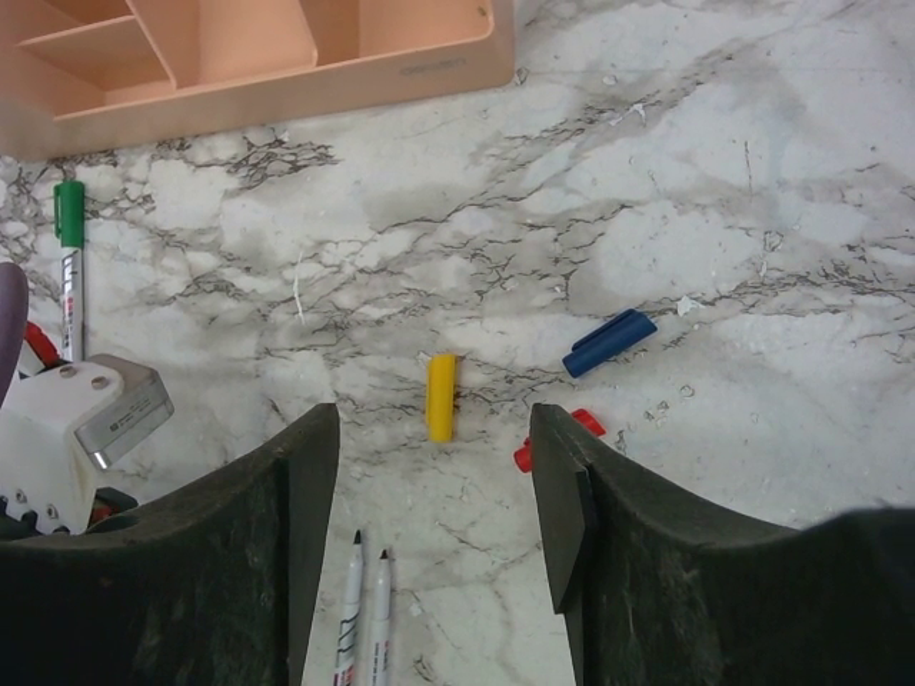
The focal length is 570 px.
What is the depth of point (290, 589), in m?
0.104
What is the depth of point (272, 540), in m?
0.094
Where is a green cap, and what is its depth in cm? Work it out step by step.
Location: (72, 192)
Edge pixels: (69, 182), (69, 246)
Size in pixels = 246 - 182 = 64 px
Actual size ≈ 3.9 cm
Distance = focal length · actual size / size in pixels = 570 · 3.9 / 64 = 34.7 cm
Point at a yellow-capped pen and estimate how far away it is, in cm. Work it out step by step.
Location: (443, 365)
Edge pixels: (438, 440), (443, 355)
Size in pixels = √((443 - 438)² + (440 - 355)²) = 85 px
Actual size ≈ 4.0 cm
Distance = focal length · actual size / size in pixels = 570 · 4.0 / 85 = 26.8 cm
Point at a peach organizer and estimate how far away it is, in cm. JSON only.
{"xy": [100, 75], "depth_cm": 30.8}
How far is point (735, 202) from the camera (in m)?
0.238
